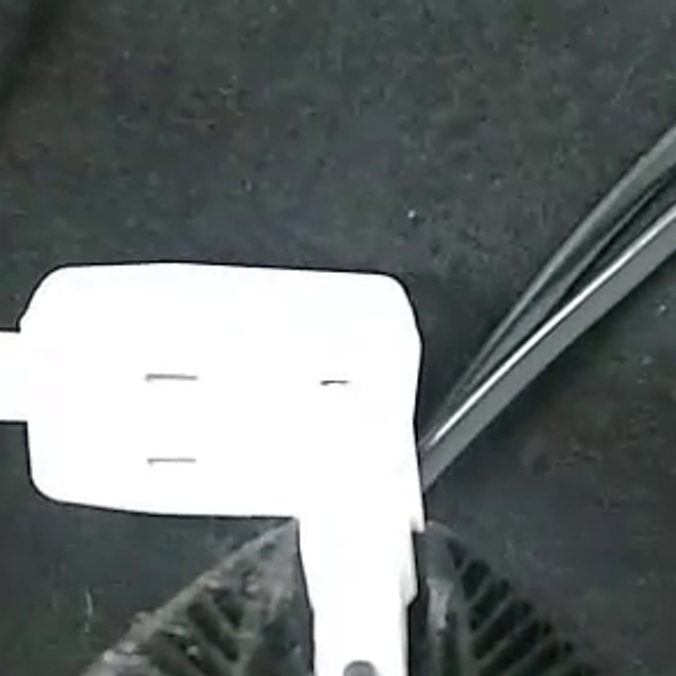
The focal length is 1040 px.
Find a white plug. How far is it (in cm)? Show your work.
Location: (176, 391)
Edge pixels: (33, 476), (420, 498)
Span in pixels = √((420 − 33)² + (498 − 476)²) = 388 px
Real span ≈ 4.9 cm
Distance from the camera = focal length × real span ÷ span in pixels = 1040 × 4.9 ÷ 388 = 13.1 cm
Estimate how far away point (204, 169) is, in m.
0.139
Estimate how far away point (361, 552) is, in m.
0.126
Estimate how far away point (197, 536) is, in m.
0.162
